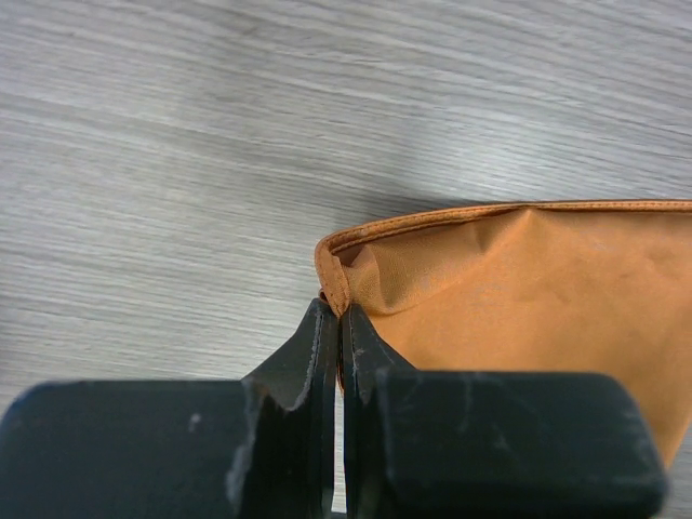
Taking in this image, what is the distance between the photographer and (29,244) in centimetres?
18.9

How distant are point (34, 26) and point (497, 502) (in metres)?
0.202

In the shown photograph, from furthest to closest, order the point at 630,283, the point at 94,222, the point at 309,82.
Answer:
the point at 630,283 > the point at 94,222 > the point at 309,82

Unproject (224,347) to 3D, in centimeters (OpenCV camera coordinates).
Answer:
(-6.4, 4.4, 22.0)

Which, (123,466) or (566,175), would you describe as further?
(566,175)

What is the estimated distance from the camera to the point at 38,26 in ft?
0.499

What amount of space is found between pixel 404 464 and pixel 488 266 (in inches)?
7.29

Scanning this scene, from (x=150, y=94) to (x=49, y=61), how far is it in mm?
37

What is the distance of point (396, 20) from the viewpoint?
6.18 inches

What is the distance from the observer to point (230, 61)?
160 millimetres

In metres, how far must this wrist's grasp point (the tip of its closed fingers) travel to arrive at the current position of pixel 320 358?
0.055

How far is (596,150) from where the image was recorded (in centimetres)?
18.3

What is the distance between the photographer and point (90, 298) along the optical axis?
203 mm

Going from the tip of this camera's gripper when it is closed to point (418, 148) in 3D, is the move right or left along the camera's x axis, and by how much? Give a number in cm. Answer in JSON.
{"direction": "right", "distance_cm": 3.4}

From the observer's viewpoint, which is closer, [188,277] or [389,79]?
[389,79]

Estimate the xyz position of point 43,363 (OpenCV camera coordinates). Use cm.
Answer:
(-15.8, 5.3, 21.9)

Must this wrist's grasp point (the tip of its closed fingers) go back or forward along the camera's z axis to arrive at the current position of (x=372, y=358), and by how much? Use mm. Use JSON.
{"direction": "back", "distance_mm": 55}

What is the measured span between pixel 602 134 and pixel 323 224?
12.6cm

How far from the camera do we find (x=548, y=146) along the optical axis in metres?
0.181

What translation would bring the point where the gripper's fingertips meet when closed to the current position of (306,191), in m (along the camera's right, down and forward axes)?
(-0.014, -0.049, 0.036)

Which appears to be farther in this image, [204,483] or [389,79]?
[389,79]

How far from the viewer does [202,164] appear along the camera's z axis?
17.7 centimetres

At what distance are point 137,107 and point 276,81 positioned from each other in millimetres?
56

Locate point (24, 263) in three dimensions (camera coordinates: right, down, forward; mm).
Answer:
(-148, 1, 193)

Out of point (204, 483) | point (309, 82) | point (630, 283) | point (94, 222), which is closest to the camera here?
point (204, 483)

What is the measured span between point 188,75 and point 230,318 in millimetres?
112

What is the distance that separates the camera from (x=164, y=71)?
0.527 ft
